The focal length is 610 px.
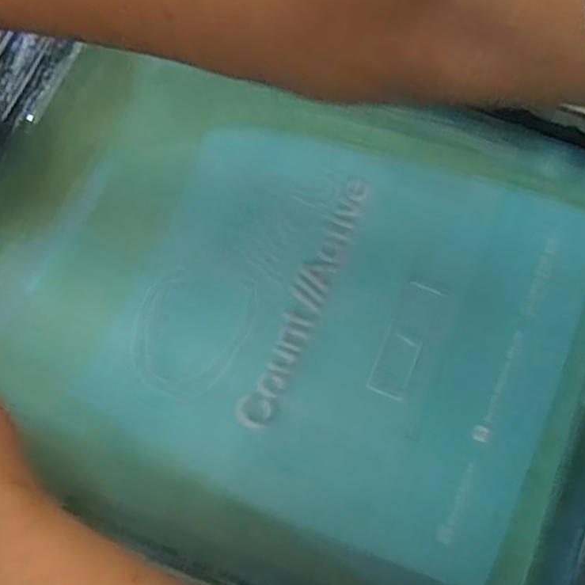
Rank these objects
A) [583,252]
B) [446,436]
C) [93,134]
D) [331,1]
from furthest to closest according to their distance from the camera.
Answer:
[93,134], [583,252], [446,436], [331,1]

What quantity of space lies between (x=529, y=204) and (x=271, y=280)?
0.181 m

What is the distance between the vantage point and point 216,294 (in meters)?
0.395

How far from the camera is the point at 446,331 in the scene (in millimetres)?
385

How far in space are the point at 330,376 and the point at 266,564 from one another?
0.117 meters

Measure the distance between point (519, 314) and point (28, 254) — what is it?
32.0 cm

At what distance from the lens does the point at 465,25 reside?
0.742ft

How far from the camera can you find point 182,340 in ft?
1.279

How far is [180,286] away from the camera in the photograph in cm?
39.8

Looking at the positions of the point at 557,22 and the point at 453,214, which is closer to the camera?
the point at 557,22

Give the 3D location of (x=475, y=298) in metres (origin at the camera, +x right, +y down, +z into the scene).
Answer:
(0.120, 0.005, 0.392)

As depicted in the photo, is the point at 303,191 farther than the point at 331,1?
Yes

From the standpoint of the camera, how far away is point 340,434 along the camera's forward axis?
0.366 metres

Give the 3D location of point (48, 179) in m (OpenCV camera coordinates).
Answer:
(-0.162, -0.073, 0.435)

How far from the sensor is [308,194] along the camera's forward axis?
419mm

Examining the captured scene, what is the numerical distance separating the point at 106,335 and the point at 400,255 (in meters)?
0.195

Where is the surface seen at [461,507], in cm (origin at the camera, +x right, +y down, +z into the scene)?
(10.1, 12.9, 34.6)

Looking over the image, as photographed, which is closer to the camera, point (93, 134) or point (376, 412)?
point (376, 412)

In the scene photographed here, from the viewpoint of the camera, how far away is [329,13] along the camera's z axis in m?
0.243

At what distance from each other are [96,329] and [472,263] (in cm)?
24.6

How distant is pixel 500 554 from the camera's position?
33.6cm

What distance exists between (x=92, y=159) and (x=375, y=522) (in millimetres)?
299

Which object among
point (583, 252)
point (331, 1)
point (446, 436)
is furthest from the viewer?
point (583, 252)
